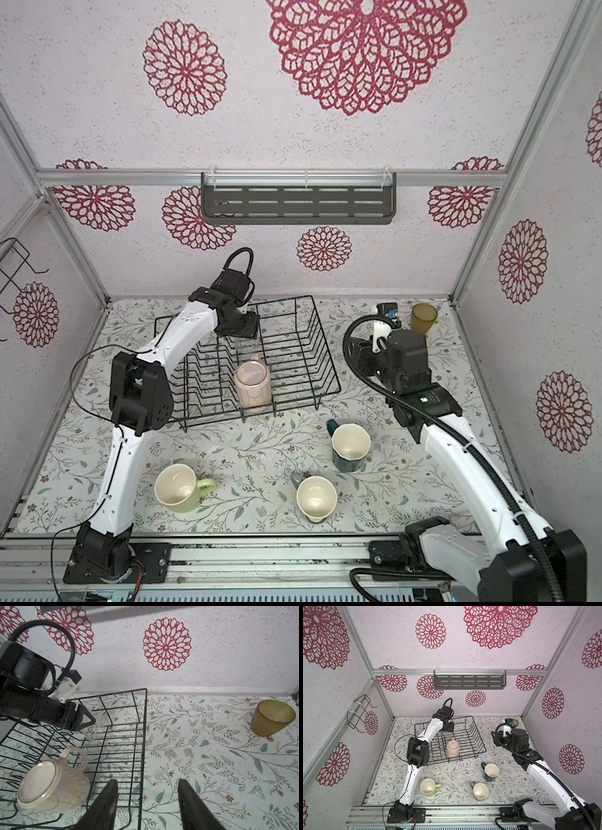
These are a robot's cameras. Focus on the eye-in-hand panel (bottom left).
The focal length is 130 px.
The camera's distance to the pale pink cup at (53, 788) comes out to 9.2 inches.
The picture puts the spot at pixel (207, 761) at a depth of 13.7 inches.
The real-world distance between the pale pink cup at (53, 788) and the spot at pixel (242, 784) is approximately 16.0 inches.
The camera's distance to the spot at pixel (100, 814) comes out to 2.5 inches.
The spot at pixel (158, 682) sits 21.8 inches from the camera.
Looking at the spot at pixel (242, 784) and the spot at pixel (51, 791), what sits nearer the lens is the spot at pixel (51, 791).
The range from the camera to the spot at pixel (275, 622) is 13.0 inches.
